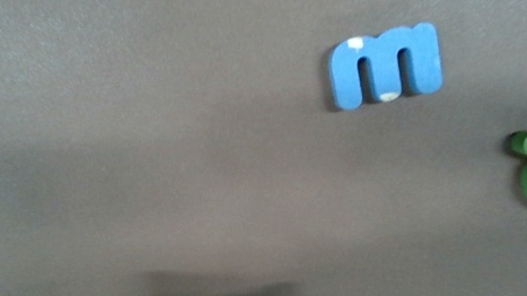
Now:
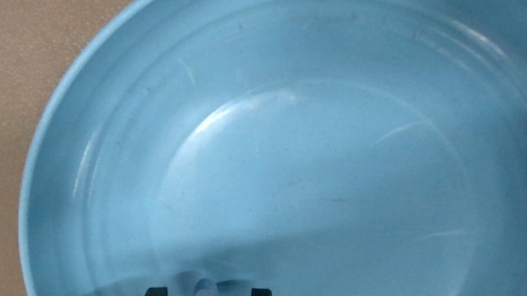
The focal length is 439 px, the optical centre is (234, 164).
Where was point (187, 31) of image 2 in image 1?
out of view
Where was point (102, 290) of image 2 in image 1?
out of view
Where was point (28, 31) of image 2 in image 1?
out of view
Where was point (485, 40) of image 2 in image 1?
out of view
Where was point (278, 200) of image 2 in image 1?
out of view
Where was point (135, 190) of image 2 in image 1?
out of view
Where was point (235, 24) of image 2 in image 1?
out of view
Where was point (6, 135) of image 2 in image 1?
out of view
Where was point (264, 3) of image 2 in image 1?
out of view
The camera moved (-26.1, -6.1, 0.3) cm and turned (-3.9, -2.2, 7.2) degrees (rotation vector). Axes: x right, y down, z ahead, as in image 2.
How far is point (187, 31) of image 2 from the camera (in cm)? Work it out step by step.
Match in image 1: out of view, so can't triangulate
Estimated depth ≈ 13.9 cm
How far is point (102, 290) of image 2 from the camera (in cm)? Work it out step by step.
Match in image 1: out of view, so can't triangulate
Estimated depth ≈ 16.5 cm
